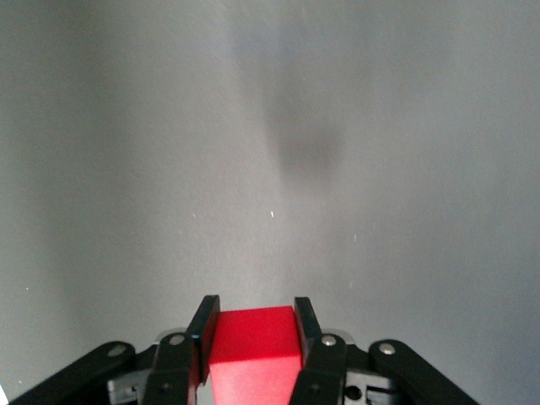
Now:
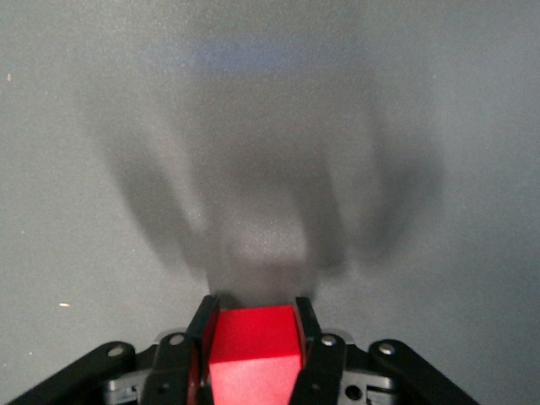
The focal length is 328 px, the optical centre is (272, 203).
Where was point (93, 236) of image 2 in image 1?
hidden
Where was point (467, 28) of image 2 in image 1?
[501, 360]
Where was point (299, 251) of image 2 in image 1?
out of view
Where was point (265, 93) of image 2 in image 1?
hidden
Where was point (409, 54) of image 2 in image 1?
[474, 361]
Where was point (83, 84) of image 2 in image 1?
hidden
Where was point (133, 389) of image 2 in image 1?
on the gripper
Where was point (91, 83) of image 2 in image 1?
hidden
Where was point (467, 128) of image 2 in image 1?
[489, 391]
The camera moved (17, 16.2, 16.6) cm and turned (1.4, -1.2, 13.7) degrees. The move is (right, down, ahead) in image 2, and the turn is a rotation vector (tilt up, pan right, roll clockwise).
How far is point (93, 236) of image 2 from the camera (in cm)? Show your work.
Same point in image 1: hidden, so can't triangulate
Depth: about 14.9 cm
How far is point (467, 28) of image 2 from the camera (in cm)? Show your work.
Same point in image 1: (501, 360)
Lens distortion: small
Without the rotation = (501, 360) rotated by (-1.4, 1.2, -13.7) degrees = (546, 311)
Parallax in y = 311 - 28 = 283 px
Pixels from centre = 311 - 203 = 108 px
Depth = (focal length * move down - pixels from centre * move ahead) / parallax = (328 * 16.2 - 108 * 16.6) / 283 = (5313.6 - 1792.8) / 283 = 3520.8 / 283 = 12.4 cm
